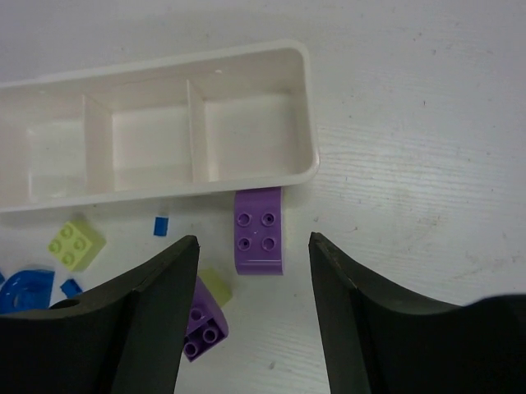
Would sliding the chunky purple block at (258, 205) a little leftward in the image bring it nearer to the yellow-green brick at (77, 244)? Yes.
Suppose the image is cut in two down the middle and only the right piece is saved. Is the yellow-green brick at (77, 244) in the saved piece? No.
